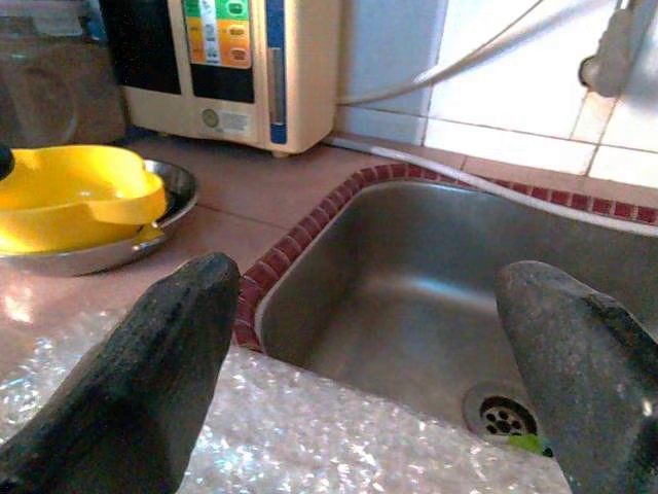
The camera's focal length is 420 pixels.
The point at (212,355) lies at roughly 0.083 m from the camera.
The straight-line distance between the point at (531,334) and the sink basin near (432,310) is 0.410 m.
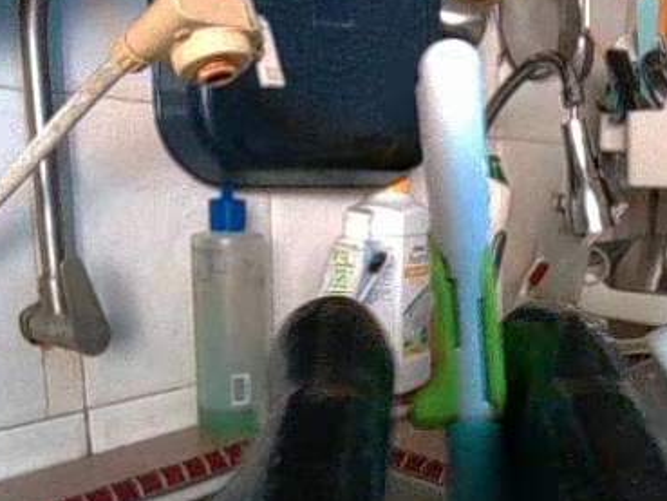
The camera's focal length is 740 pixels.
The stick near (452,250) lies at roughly 0.092 m from the camera.
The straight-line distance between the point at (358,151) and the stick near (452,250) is 0.577 m.
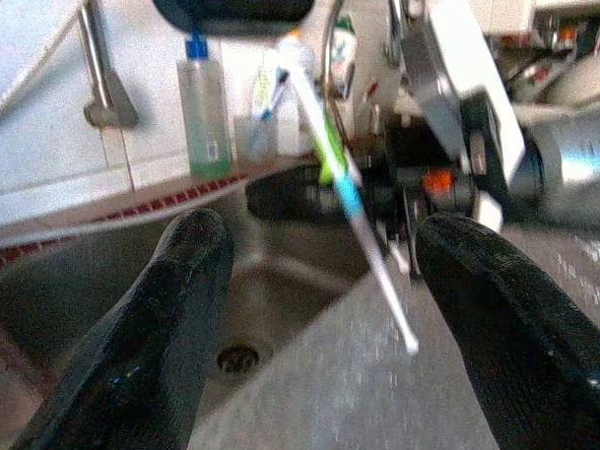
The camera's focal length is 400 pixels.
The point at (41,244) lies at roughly 0.421 m from the camera.
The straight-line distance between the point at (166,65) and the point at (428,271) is 0.572 m.
